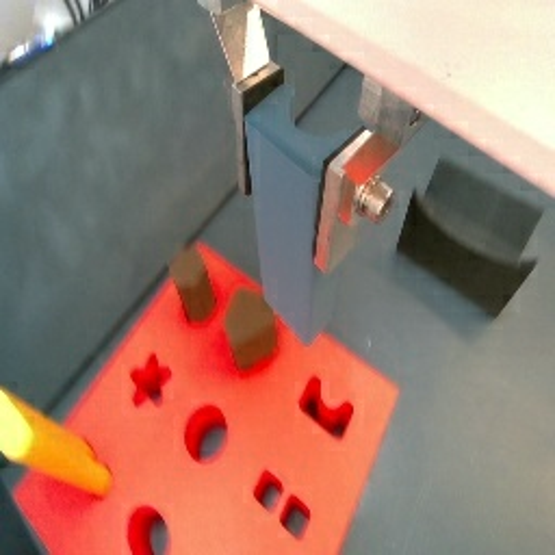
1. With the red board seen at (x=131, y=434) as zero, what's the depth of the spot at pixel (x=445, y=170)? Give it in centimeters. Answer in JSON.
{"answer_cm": 13.0}
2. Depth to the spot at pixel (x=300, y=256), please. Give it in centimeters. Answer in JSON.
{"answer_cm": 15.3}
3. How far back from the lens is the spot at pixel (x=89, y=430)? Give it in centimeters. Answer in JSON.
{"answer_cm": 29.0}
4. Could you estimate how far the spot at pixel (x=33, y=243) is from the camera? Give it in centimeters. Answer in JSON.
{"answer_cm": 34.1}
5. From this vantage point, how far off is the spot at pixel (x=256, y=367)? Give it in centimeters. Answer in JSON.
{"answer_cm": 30.4}
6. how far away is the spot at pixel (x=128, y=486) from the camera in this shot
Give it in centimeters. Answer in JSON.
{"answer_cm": 26.9}
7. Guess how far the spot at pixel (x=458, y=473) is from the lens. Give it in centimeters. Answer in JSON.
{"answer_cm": 30.1}
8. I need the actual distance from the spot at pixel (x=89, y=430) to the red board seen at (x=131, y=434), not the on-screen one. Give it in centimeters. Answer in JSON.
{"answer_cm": 3.8}
